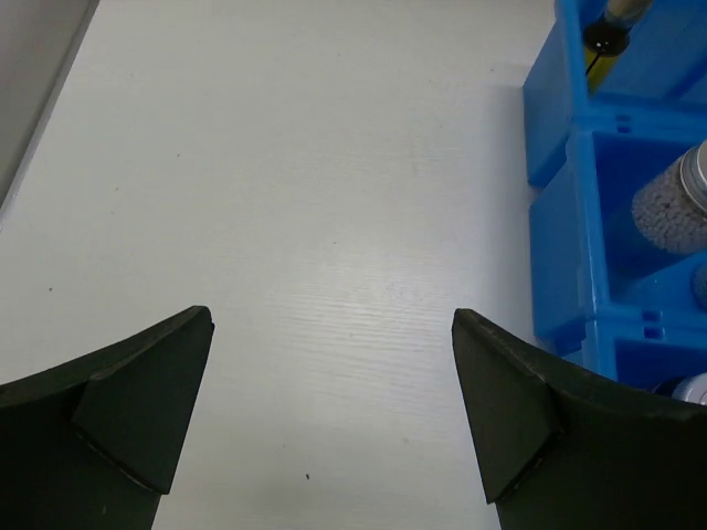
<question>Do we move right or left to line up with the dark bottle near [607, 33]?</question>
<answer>right</answer>
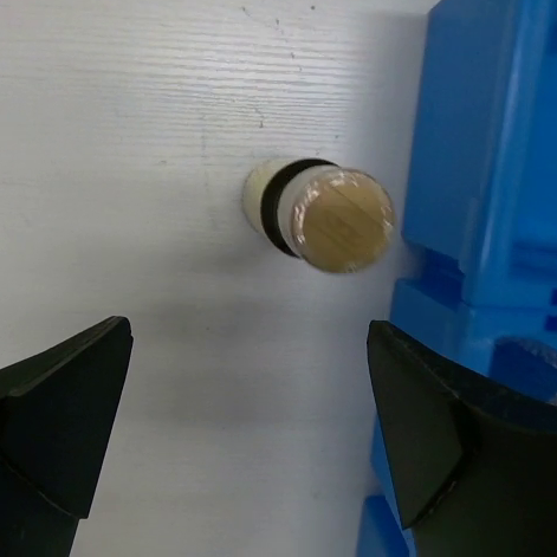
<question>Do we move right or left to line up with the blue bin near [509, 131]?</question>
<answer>right</answer>
